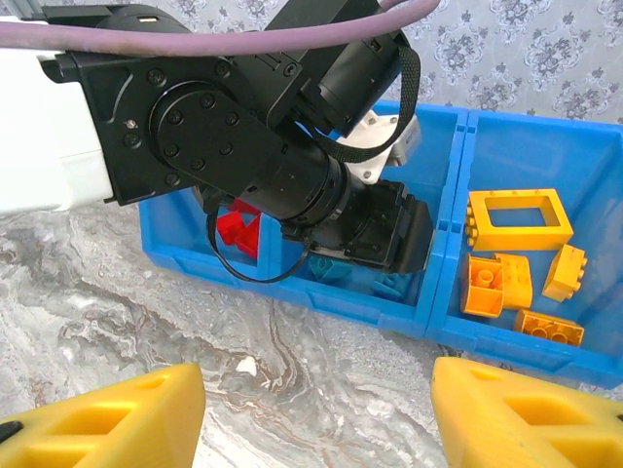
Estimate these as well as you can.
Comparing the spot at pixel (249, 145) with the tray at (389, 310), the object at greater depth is the tray at (389, 310).
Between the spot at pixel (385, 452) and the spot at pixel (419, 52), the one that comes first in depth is the spot at pixel (385, 452).
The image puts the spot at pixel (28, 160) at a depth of 13 cm.
